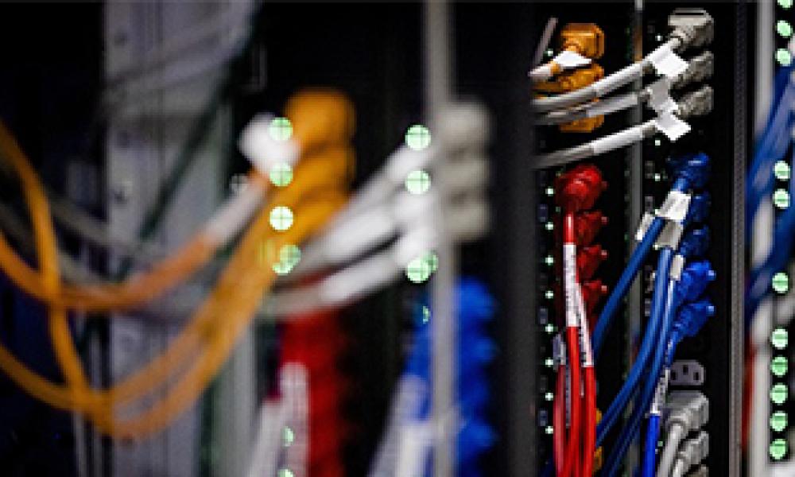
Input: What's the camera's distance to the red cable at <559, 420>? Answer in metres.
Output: 1.49 m
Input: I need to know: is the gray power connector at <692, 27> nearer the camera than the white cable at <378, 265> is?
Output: no
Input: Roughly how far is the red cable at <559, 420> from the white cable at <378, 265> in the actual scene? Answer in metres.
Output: 0.46 m
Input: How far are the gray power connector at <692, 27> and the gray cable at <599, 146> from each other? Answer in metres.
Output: 0.14 m
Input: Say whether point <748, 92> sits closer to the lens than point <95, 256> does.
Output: no
